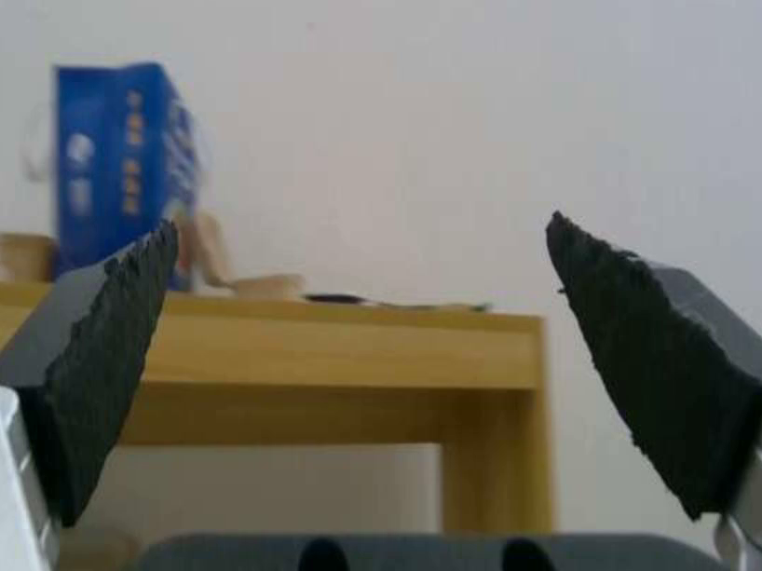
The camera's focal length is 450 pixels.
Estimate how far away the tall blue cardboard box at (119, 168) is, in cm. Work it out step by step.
Actual size ≈ 23.8 cm
Opposite edges: (54, 169), (196, 167)
Size in the image = sqrt((196 - 54)^2 + (169 - 167)^2) = 142 px
Depth = focal length * actual size / size in the image = 450 * 23.8 / 142 = 75.4 cm
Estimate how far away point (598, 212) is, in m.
1.301
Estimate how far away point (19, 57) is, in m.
1.039
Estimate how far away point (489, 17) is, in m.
1.304
